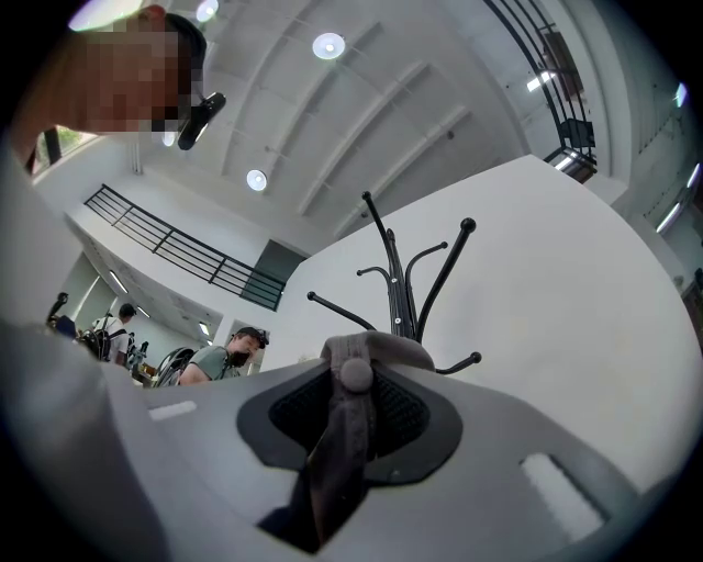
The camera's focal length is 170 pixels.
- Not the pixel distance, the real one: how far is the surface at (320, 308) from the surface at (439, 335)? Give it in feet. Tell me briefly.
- 3.7 feet
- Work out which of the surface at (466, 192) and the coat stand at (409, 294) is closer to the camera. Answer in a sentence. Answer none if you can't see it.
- The coat stand at (409, 294) is in front.
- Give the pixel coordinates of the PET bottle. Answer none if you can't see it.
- none
